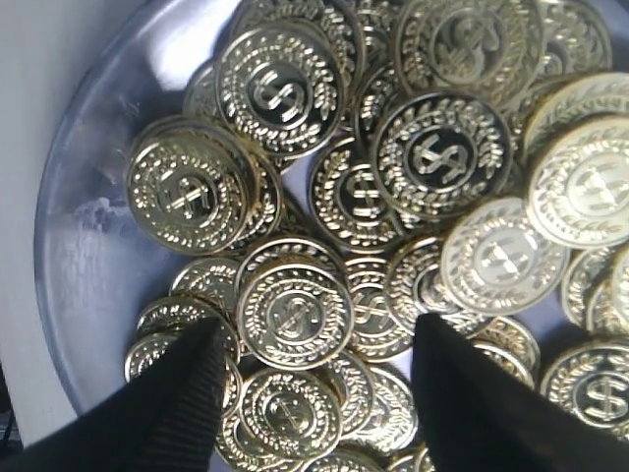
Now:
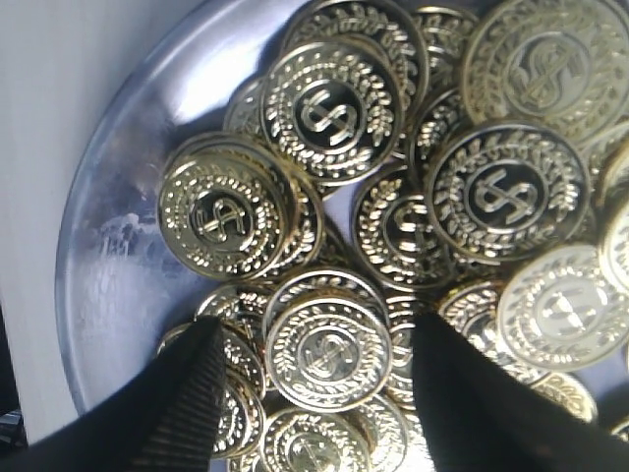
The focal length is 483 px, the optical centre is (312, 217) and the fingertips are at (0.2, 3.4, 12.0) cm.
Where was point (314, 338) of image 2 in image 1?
[281, 302]
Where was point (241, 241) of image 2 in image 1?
[206, 216]
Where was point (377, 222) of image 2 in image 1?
[331, 191]
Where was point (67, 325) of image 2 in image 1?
[48, 306]
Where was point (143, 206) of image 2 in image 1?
[113, 190]
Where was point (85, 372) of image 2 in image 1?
[69, 349]
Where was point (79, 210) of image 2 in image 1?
[52, 197]
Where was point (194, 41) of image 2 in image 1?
[148, 31]
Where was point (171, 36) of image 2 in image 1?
[127, 28]
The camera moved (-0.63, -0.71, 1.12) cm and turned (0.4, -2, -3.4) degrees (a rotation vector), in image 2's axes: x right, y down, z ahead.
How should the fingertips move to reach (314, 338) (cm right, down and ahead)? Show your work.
Match in image 1: (281, 302)
Lens distortion: small
With the camera's turn undone = (281, 302) rotated by (-0.4, 2, 3.4) degrees = (293, 304)
Disparity in y = 304 - 338 = -34 px
Pixels from centre = 304 - 217 = 87 px
Depth = (focal length * move down - pixels from centre * move ahead) / disparity = (483 * (-0.71) - 87 * 1.12) / (-34) = (-342.93 - 97.44) / (-34) = -440.37 / (-34) = 13.0 cm
Right of the camera = (x - centre x) * depth / focal length = (314 - 312) * 13.0 / 483 = 0.1 cm
Down from the camera = (y - centre y) * depth / focal length = (338 - 217) * 13.0 / 483 = 3.3 cm
Offset = (right, down, depth) - fingertips = (0.1, 3.3, 13.0) - (0.2, 3.4, 12.0) = (-0.1, -0.1, 1.0) cm
Between the fingers? maybe
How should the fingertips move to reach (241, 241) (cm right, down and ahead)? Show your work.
Match in image 1: (206, 216)
Lens distortion: small
With the camera's turn undone = (206, 216) rotated by (-0.4, 2, 3.4) degrees = (224, 214)
Disparity in y = 214 - 241 = -27 px
Pixels from centre = 214 - 217 = -3 px
Depth = (focal length * move down - pixels from centre * move ahead) / disparity = (483 * (-0.71) - (-3) * 1.12) / (-27) = (-342.93 - (-3.36)) / (-27) = -339.57 / (-27) = 12.6 cm
Right of the camera = (x - centre x) * depth / focal length = (241 - 312) * 12.6 / 483 = -1.9 cm
Down from the camera = (y - centre y) * depth / focal length = (241 - 217) * 12.6 / 483 = 0.6 cm
Offset = (right, down, depth) - fingertips = (-1.9, 0.6, 12.6) - (0.2, 3.4, 12.0) = (-2.1, -2.8, 0.6) cm
Between the fingers? no
